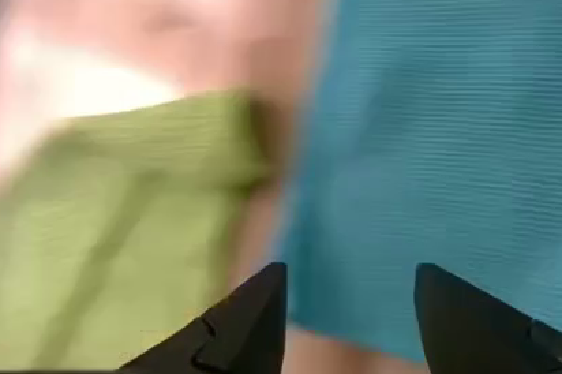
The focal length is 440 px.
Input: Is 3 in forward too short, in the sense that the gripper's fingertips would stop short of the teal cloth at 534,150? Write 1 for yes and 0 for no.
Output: 0
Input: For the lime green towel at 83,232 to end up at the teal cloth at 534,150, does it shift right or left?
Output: right
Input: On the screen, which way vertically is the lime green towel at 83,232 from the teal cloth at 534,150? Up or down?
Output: down
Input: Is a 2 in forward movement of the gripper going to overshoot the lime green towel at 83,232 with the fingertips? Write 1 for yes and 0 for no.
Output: 0
